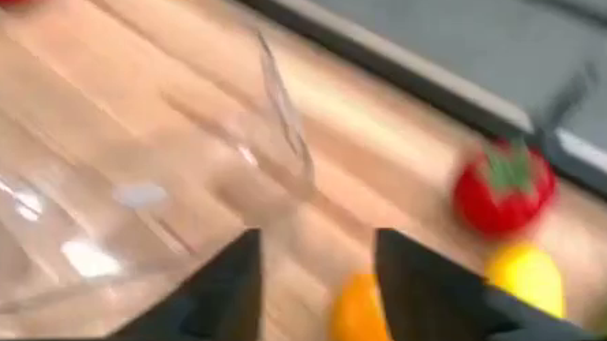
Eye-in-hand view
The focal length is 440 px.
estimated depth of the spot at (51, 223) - 36.3 centimeters
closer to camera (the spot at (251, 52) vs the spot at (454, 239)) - The spot at (454, 239)
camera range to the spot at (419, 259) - 8.7 centimeters
